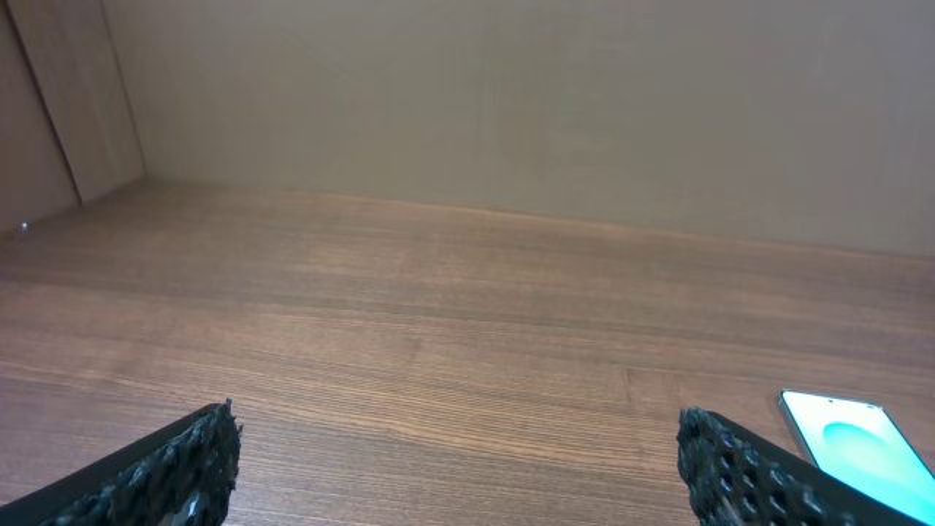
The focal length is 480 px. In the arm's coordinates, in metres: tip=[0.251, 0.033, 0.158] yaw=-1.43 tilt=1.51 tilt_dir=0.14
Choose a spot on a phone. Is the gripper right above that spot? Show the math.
Phone: pixel (855, 444)
Going straight down, the gripper lands: below the picture
Gap right in the picture ~ 0.264 m
Gap up in the picture ~ 0.145 m
Picture right, in the arm's axes = (cos(yaw), sin(yaw)) = (cos(-1.43), sin(-1.43)) = (0.140, -0.990)
Picture up, in the arm's axes = (-sin(yaw), cos(yaw)) = (0.990, 0.140)
Move = gap right * picture right + gap up * picture up = 0.264 * (0.140, -0.990) + 0.145 * (0.990, 0.140) = (0.181, -0.241) m
Target = tip + move = (0.251, 0.033) + (0.181, -0.241) = (0.432, -0.208) m
Distance to move = sqrt(0.181**2 + (-0.241)**2) = 0.301 m
Lined up (within 0.02 m)? 0.301 >= 0.02, so no
